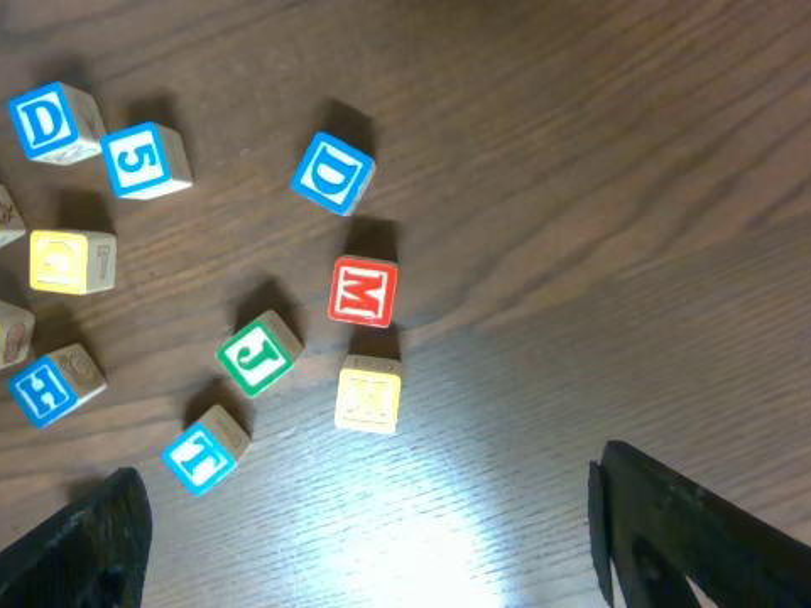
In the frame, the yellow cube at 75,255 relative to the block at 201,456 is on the left.
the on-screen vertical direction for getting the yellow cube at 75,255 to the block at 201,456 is down
